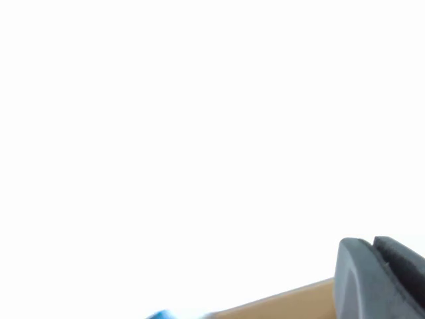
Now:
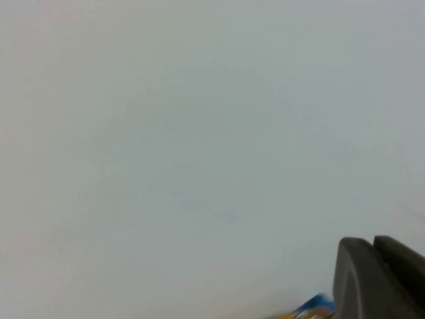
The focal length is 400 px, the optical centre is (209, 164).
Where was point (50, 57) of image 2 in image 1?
out of view
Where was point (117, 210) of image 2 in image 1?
out of view
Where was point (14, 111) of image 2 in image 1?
out of view
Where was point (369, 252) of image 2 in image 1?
on the gripper
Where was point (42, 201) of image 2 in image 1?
out of view
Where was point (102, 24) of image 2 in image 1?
out of view
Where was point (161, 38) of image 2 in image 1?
out of view
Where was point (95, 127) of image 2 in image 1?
out of view
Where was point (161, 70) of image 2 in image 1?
out of view
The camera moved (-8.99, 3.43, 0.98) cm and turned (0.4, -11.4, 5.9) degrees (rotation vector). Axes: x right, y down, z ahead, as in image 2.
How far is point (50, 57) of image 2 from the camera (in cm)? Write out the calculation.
Match in image 1: out of view, so can't triangulate
Estimated depth ≈ 35.4 cm
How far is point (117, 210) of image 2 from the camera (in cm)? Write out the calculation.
Match in image 1: out of view, so can't triangulate
Estimated depth ≈ 41.8 cm
